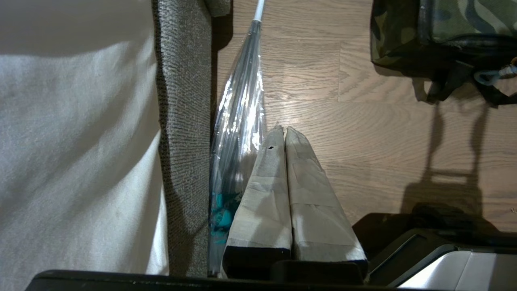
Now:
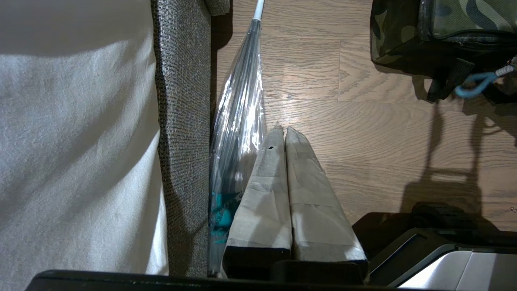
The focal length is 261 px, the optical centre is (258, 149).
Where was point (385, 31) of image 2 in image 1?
[385, 32]
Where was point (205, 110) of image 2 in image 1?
[205, 110]
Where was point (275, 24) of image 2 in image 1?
[275, 25]
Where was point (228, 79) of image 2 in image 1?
[229, 80]
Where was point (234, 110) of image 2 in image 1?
[235, 111]
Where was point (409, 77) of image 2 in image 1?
[409, 78]
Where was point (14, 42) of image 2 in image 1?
[17, 42]
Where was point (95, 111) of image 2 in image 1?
[96, 111]
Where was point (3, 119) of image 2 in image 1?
[6, 118]
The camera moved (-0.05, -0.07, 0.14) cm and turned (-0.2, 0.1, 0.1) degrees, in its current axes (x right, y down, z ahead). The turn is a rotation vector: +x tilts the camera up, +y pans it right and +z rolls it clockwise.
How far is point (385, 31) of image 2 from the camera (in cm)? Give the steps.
Same point in image 1: (385, 32)
Lens distortion: small
Corrected for the turn = (385, 32) rotated by (0.2, -0.1, -0.1) degrees = (384, 31)
Shift in x = 384 - 385 = -1 px, too small to triangulate
Estimated depth: about 48.1 cm
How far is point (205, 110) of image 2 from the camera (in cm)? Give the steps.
Same point in image 1: (205, 110)
Lens distortion: small
Corrected for the turn = (205, 110) rotated by (0.2, -0.1, -0.1) degrees = (204, 109)
Shift in x = 204 - 205 = -1 px, too small to triangulate
Estimated depth: about 40.9 cm
